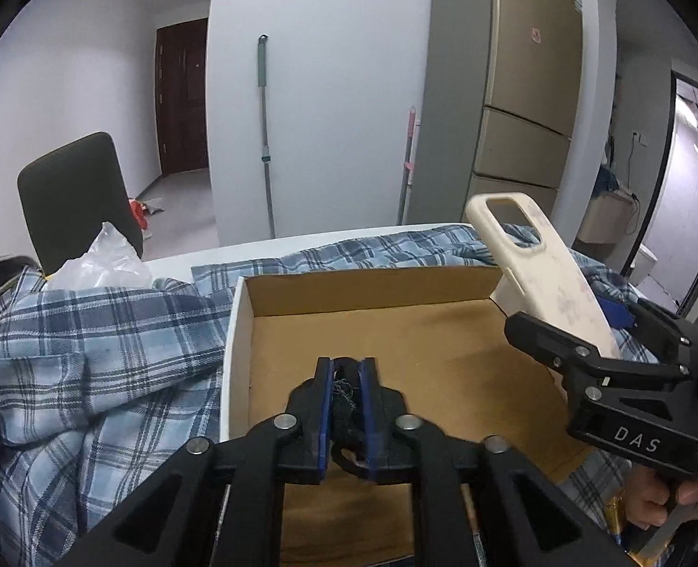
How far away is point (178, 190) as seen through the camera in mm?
2660

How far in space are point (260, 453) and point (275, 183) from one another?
49.62 inches

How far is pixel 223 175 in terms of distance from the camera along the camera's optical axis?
110.1 cm

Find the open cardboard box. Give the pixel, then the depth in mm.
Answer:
(441, 364), 197 mm

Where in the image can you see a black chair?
[76, 187]

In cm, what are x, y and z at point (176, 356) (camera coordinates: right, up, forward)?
(-11.5, -4.8, 16.1)

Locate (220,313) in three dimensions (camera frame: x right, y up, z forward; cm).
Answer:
(-9.7, -2.2, 20.1)

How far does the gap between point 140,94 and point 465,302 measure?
3744 mm

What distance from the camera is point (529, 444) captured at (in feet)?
0.460

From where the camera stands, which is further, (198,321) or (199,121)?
(199,121)

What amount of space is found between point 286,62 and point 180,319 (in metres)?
1.167

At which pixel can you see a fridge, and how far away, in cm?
(530, 93), 69.6 cm

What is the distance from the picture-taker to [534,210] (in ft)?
0.525

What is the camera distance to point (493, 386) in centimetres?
18.2

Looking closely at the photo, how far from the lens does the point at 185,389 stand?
6.34 inches

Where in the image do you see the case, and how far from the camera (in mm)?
[544,276], 130 mm

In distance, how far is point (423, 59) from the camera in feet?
3.220

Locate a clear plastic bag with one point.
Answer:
(104,257)

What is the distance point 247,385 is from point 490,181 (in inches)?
40.35

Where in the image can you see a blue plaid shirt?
[90, 350]

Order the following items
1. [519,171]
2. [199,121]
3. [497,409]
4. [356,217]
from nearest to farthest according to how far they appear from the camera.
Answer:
1. [497,409]
2. [519,171]
3. [356,217]
4. [199,121]

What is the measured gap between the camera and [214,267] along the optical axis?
0.846ft

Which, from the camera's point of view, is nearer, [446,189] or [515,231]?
[515,231]
